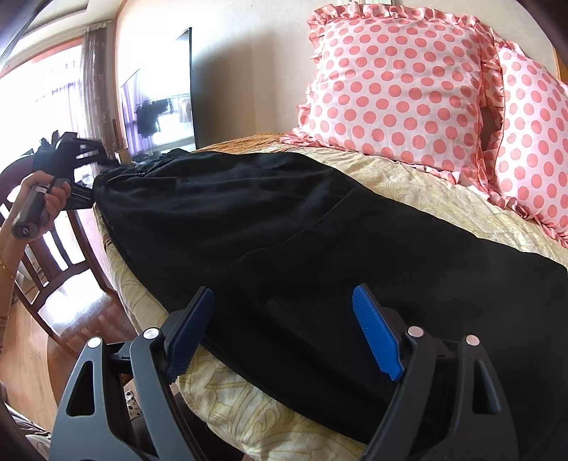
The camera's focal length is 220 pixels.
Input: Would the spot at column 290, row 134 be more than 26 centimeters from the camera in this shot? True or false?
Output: true
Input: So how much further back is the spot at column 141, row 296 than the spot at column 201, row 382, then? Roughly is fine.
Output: about 4 centimeters
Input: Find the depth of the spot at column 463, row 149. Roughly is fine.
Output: about 29 centimeters
